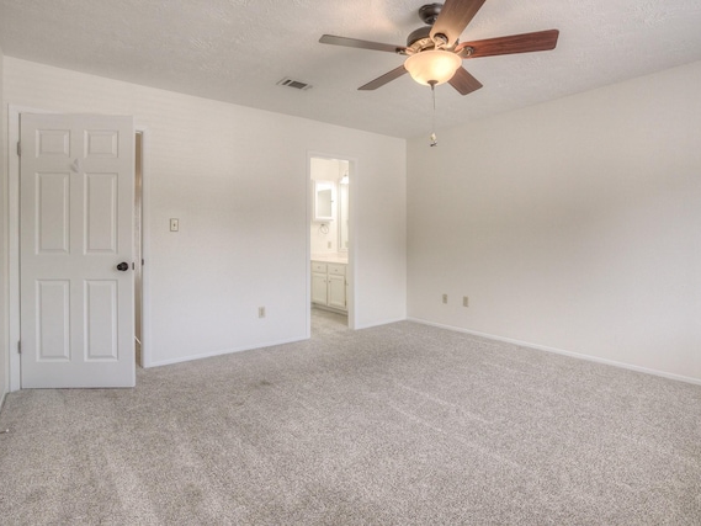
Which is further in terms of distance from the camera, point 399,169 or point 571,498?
point 399,169

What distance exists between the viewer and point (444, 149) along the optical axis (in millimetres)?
4903

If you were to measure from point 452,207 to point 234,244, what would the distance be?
101 inches

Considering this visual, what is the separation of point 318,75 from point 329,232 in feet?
12.7

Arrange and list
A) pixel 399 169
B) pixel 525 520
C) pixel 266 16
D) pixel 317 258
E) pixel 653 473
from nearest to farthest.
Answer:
pixel 525 520, pixel 653 473, pixel 266 16, pixel 399 169, pixel 317 258

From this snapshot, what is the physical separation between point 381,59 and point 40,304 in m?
3.07

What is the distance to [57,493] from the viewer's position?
180 cm

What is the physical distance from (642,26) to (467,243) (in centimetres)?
258

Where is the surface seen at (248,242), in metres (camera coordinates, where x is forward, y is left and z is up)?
(4.11, 1.03, 0.21)

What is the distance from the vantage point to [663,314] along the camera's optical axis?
3.24 metres

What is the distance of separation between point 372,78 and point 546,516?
10.2ft

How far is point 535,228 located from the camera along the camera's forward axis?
4072 mm

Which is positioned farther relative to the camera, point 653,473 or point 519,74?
point 519,74

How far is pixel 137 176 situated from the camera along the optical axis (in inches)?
166

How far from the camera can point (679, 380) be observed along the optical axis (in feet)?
10.4

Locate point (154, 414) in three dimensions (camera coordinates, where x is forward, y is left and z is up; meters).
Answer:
(2.61, 1.25, -0.97)

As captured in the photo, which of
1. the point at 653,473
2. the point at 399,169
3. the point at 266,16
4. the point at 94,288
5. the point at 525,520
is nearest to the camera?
the point at 525,520

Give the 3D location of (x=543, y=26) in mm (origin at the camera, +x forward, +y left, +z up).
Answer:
(2480, -1198, 1465)

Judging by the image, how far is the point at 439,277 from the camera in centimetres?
506

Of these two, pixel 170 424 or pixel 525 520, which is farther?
pixel 170 424

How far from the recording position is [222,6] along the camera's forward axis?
2.33 metres

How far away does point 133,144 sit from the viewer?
307 cm

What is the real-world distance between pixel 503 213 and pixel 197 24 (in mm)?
3308
